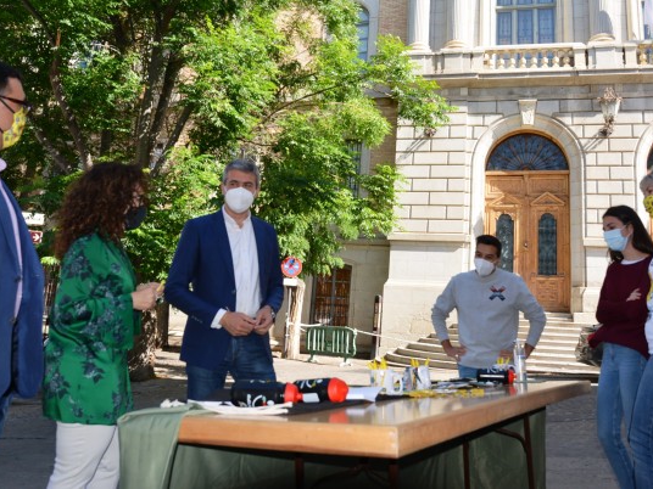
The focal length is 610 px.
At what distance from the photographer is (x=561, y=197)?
718 inches

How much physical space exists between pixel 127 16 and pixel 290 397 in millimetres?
10871

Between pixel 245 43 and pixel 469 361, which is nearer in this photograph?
pixel 469 361

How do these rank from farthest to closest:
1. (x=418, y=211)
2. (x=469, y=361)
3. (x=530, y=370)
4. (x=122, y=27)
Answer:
(x=418, y=211)
(x=530, y=370)
(x=122, y=27)
(x=469, y=361)

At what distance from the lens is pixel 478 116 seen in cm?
1870

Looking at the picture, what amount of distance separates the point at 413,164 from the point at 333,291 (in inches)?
201

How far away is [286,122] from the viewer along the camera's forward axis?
12128 mm

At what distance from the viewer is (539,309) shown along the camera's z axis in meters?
5.66

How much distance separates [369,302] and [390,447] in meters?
18.1

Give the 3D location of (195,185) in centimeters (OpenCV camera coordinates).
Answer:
(-205, -93, 950)

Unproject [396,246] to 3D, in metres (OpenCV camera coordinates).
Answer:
(2.13, 0.06, 18.50)

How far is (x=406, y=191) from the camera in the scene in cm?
1831

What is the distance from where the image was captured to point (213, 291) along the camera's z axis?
4.19 m

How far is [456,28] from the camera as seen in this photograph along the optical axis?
19.1 metres

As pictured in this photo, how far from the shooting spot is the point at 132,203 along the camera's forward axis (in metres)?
3.30

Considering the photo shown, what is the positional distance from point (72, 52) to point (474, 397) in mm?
8962

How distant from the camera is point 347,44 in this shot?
13019mm

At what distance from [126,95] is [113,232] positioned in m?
7.56

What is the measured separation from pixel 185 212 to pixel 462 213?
10689 millimetres

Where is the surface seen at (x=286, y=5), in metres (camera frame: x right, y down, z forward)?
(-0.76, -4.60, 11.65)

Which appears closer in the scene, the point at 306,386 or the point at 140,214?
the point at 306,386

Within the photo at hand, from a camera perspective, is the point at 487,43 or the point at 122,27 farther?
the point at 487,43

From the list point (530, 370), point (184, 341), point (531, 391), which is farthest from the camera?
point (530, 370)
